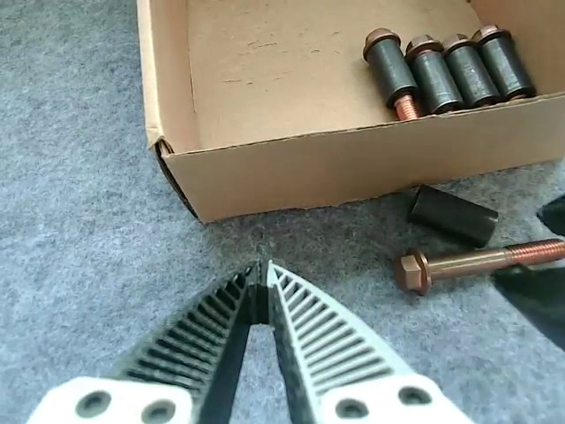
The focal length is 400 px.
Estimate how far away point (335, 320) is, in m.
0.10
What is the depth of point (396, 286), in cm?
16.8
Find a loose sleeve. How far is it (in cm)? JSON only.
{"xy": [453, 214], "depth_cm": 16.6}
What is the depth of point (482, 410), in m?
0.15
